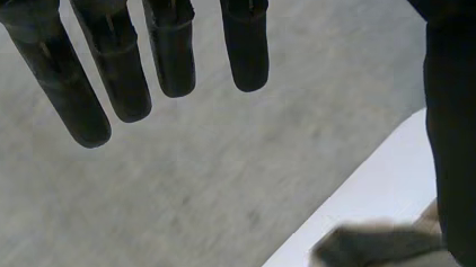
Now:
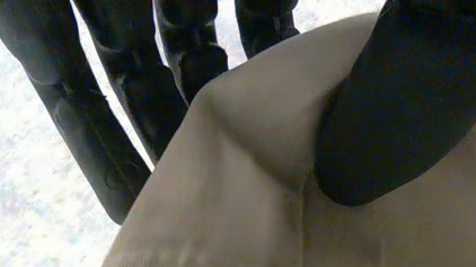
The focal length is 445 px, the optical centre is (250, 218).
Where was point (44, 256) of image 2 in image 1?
out of view
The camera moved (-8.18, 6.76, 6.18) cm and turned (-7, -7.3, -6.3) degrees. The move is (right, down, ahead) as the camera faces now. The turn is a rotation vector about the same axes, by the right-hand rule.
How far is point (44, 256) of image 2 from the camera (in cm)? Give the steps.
Match in image 1: out of view, so can't triangulate
Estimated depth ≈ 55.0 cm
